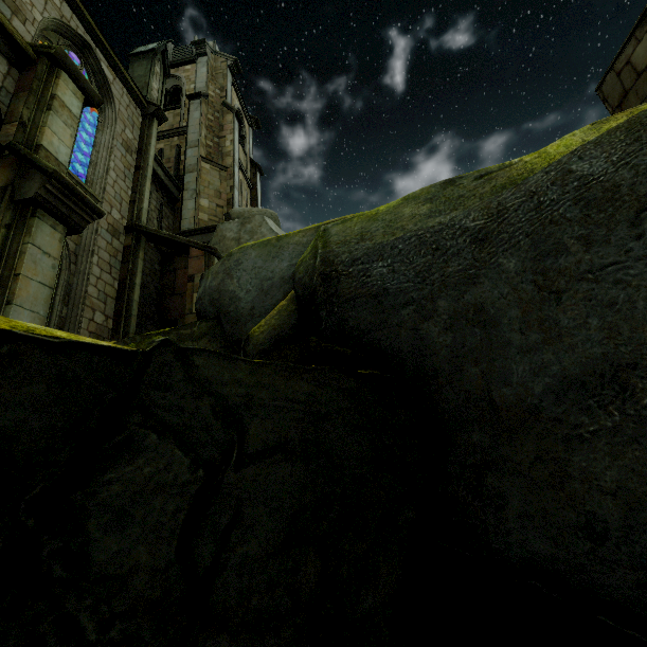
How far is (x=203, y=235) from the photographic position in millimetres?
15016

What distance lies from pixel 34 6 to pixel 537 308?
15.0 meters

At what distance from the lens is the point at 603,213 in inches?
103

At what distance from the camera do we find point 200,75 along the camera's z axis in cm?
2003

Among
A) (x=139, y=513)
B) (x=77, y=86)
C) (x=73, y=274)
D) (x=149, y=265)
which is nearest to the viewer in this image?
(x=139, y=513)

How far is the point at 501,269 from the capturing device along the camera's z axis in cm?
289

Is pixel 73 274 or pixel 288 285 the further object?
pixel 73 274

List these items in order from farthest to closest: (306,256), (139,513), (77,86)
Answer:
(77,86)
(306,256)
(139,513)

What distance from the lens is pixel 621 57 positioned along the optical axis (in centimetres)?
589

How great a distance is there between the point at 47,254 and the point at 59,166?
5.86 ft

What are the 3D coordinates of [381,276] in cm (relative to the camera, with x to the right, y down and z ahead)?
(55, -45, 325)

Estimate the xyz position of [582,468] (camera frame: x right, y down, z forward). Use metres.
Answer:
(1.83, 1.02, 2.44)

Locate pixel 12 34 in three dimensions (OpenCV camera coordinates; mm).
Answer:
(-4940, -4590, 5238)

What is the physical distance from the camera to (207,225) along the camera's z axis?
1604 cm

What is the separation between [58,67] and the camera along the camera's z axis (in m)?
5.66

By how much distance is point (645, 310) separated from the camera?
7.87 feet

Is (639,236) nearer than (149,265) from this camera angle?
Yes

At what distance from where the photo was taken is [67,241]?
9810 millimetres

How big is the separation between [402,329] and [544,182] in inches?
66.5

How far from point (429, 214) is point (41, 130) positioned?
604 centimetres

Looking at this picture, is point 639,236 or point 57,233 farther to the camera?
point 57,233

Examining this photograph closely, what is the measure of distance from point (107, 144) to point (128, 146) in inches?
43.7

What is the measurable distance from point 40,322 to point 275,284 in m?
3.17
